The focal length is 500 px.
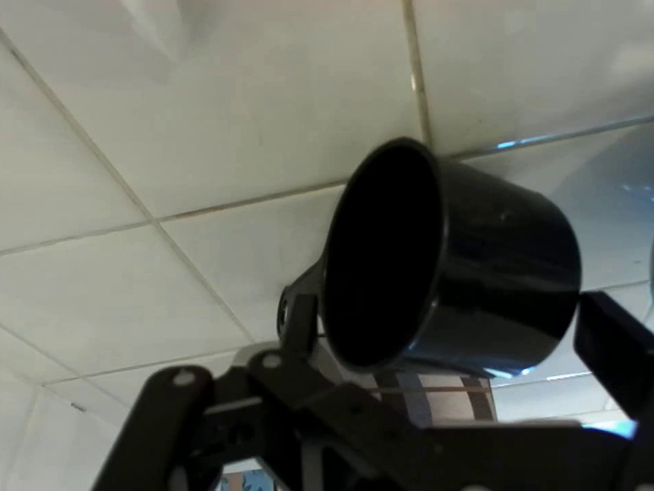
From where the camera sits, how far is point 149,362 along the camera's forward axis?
30.4 cm

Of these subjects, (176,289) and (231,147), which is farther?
(176,289)

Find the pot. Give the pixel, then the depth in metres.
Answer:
(500, 272), 0.135 metres

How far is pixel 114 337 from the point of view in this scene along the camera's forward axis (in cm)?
28.1

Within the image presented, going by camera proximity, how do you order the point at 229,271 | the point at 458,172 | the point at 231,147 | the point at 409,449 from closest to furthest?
the point at 409,449 < the point at 458,172 < the point at 231,147 < the point at 229,271

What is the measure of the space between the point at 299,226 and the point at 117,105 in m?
0.08

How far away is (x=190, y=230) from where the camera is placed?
21.3 cm

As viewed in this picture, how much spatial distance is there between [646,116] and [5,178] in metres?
0.23

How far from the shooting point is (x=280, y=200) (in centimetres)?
19.9

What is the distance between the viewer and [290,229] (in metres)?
0.21

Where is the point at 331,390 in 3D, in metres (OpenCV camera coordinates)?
(0.001, 0.028, 0.097)

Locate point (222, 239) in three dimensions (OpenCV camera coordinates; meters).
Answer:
(-0.045, -0.002, 0.217)

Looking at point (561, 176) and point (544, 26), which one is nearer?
point (544, 26)

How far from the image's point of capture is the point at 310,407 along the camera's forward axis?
0.302ft

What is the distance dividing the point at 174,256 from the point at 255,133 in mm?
81

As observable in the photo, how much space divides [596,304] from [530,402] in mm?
258

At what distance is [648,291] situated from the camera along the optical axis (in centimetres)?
25.3

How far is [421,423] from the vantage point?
24.7cm
